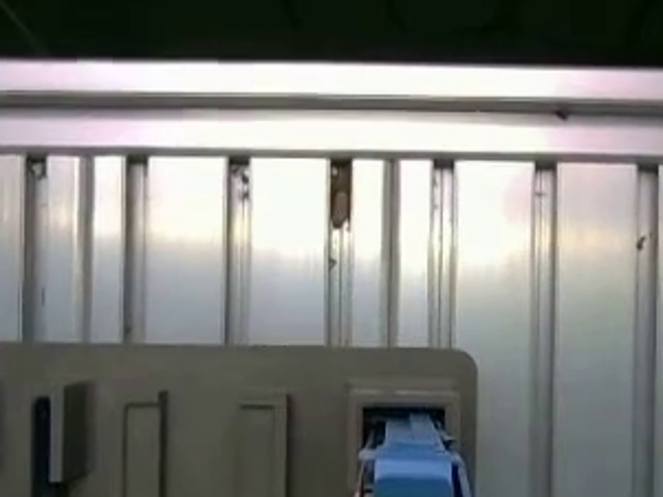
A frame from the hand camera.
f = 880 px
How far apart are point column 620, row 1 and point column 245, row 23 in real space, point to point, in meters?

Approx. 0.497 m.

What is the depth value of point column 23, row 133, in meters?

Approx. 0.355 m.

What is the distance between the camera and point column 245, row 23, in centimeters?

Approx. 119.8 cm.

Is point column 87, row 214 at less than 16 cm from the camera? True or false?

False.

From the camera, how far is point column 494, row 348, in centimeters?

Approx. 33.4 cm.

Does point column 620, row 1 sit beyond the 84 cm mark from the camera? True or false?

True.

